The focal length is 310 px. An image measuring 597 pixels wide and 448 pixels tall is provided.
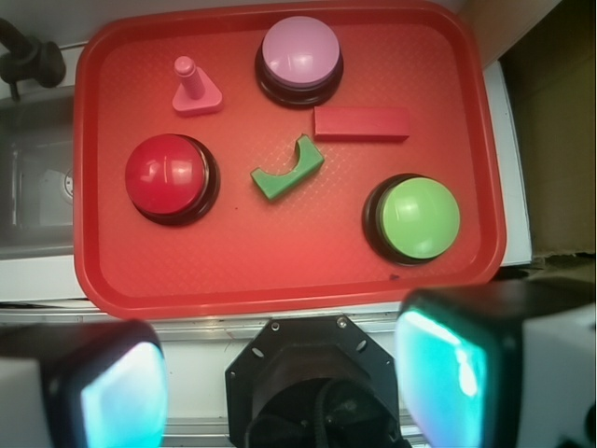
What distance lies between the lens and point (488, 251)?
285mm

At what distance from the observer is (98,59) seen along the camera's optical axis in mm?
306

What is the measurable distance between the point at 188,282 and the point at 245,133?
15.5cm

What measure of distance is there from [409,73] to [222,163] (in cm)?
21.3

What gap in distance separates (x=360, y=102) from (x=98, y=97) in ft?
0.883

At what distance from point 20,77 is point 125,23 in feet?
0.437

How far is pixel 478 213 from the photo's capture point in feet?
0.973

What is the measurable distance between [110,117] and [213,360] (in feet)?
0.873

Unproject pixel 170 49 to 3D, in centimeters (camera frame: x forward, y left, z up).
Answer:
(31.1, 11.8, 18.6)

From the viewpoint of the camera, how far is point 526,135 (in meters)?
0.309

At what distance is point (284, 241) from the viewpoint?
0.965 feet

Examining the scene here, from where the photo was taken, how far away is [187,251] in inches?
11.55

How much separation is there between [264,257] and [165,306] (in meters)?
0.101

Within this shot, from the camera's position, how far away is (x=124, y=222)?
29.6 centimetres

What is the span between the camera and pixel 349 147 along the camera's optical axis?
30.1cm

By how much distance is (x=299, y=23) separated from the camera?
27.8cm

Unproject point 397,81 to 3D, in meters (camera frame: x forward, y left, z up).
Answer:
(0.307, -0.117, 0.150)

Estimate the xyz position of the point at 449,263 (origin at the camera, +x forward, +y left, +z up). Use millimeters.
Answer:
(292, -160, -34)
